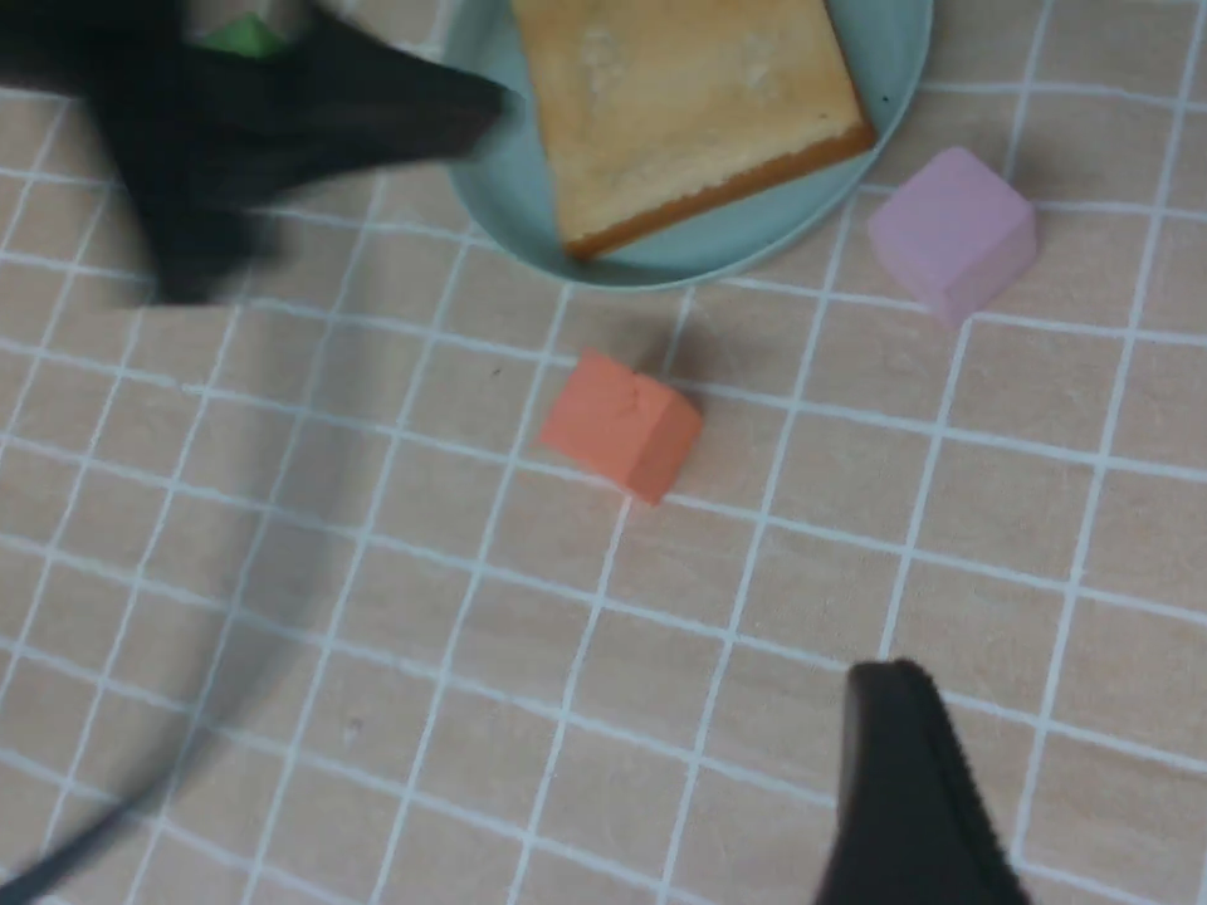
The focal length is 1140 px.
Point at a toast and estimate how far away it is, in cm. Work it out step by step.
Pixel: (693, 89)
Edge pixels: (539, 132), (846, 70)
Size in pixels = sqrt((846 - 539)^2 + (132 - 70)^2) = 313 px
Physical size ≈ 11.3 cm
Depth = focal length * physical size / size in pixels = 1140 * 11.3 / 313 = 41.2 cm
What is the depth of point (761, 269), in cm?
39.7
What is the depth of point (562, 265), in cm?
41.4
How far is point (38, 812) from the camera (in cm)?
44.3
